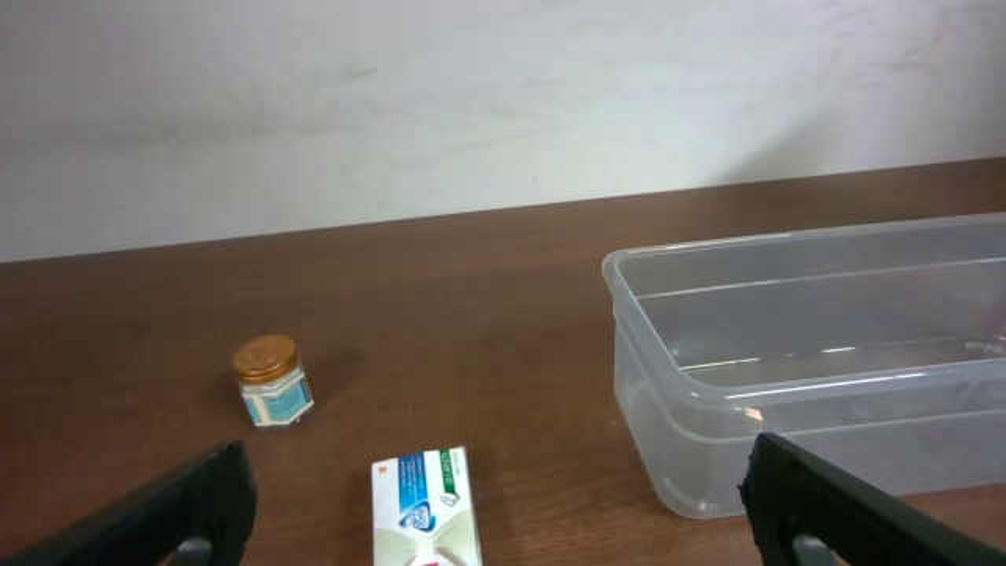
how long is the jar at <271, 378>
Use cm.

roughly 5.9 centimeters

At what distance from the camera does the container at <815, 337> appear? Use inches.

roughly 13.6 inches

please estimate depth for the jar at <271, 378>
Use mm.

roughly 318 millimeters

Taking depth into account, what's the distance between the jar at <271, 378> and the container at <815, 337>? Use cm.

roughly 36.0 centimeters

